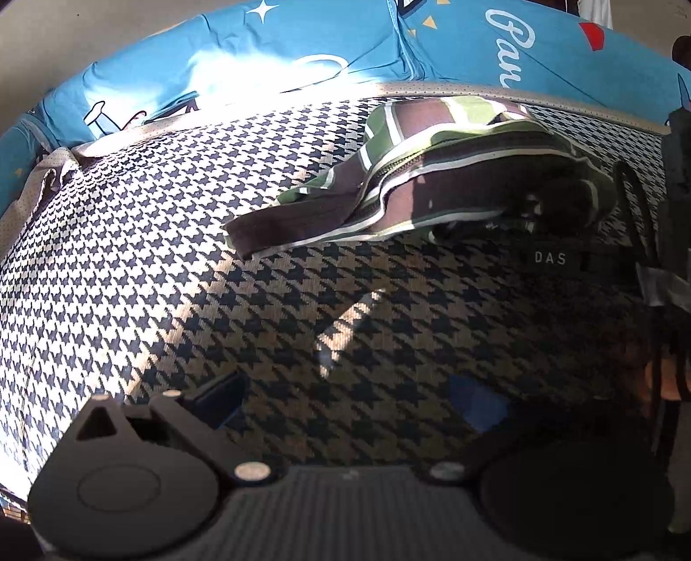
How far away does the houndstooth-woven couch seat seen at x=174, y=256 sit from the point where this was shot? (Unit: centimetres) 22.7
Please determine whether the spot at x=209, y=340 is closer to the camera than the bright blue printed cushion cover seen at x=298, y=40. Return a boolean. True
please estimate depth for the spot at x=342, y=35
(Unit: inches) 12.5
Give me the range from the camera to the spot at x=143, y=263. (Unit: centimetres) 22.8
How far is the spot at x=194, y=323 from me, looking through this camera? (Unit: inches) 7.4
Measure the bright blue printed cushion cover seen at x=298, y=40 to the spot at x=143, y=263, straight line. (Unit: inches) 12.2
